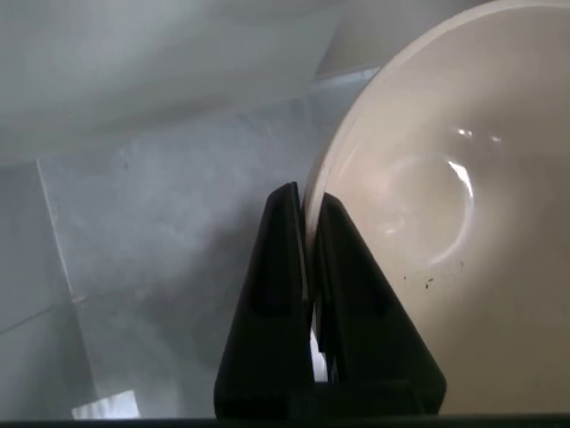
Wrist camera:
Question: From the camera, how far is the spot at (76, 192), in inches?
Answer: about 24.3 inches

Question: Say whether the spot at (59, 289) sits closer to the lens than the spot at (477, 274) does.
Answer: no

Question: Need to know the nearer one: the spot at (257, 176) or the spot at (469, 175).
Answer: the spot at (469, 175)

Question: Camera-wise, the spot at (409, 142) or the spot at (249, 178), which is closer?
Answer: the spot at (409, 142)

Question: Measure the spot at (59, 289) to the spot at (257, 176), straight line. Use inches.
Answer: about 14.4 inches

